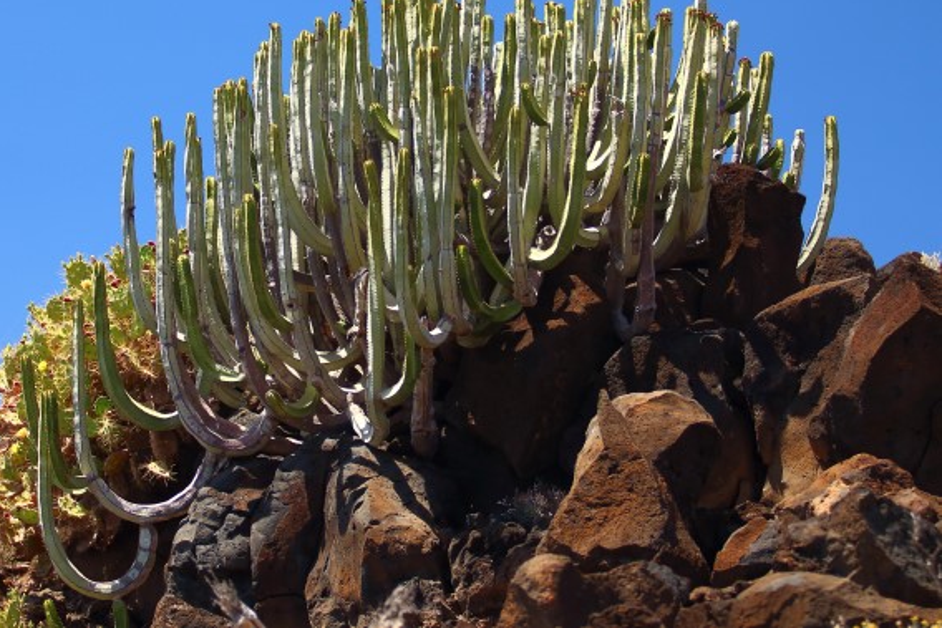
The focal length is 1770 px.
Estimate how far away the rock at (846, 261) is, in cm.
1010.9
